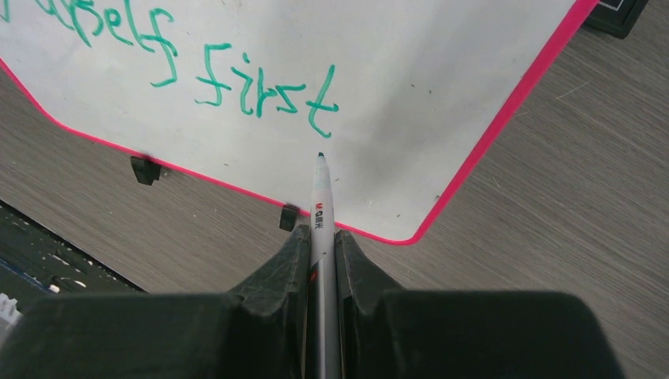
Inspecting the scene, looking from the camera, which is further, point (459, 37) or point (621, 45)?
point (621, 45)

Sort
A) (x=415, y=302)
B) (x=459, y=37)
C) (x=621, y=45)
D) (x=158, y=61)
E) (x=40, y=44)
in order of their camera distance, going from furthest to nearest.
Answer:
(x=621, y=45), (x=40, y=44), (x=158, y=61), (x=459, y=37), (x=415, y=302)

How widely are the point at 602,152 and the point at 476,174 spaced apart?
0.103 m

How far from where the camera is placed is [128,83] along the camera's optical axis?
0.717ft

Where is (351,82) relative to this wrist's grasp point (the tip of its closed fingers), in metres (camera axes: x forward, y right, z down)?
(0.008, 0.013, -0.069)

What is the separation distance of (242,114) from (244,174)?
7.6cm

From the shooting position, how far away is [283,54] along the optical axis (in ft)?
0.515

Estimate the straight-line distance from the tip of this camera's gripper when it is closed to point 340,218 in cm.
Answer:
13.5

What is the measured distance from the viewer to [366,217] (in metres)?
0.270

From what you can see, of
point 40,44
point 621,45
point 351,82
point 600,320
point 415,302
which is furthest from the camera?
point 600,320

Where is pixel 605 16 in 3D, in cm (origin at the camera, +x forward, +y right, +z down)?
(24.9, 20.3, -13.0)

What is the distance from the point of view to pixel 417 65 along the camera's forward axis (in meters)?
0.138

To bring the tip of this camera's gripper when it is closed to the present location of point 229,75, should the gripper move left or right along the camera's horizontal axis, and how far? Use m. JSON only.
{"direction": "left", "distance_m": 0.051}

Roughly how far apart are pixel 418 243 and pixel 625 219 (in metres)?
0.177

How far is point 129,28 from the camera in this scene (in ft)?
0.577

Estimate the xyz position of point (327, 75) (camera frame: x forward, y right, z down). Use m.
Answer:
(0.159, -0.001, -0.055)

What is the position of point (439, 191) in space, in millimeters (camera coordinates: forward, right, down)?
(209, 67, -2)

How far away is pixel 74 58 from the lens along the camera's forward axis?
0.214m

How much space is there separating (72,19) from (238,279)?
0.249m

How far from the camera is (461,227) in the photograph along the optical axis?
31.1 cm

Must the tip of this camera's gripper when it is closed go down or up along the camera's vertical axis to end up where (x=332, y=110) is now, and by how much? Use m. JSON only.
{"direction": "up", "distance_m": 0.062}

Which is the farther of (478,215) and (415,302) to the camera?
(478,215)

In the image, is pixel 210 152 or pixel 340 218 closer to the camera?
pixel 210 152

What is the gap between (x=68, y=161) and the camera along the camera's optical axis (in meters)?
0.346

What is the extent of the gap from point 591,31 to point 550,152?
0.320 feet

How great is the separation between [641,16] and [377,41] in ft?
0.877

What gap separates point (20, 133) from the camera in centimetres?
34.6
